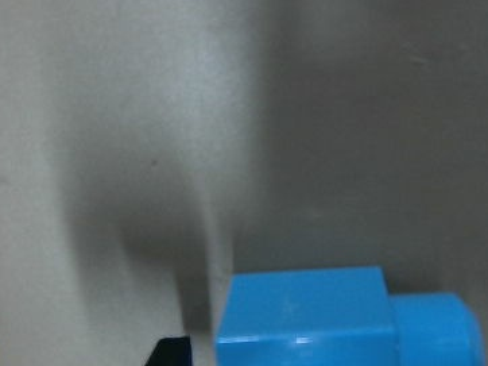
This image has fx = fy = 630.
### Sideways move to line up with the blue block @ (326, 357), please.
Left: 14 mm

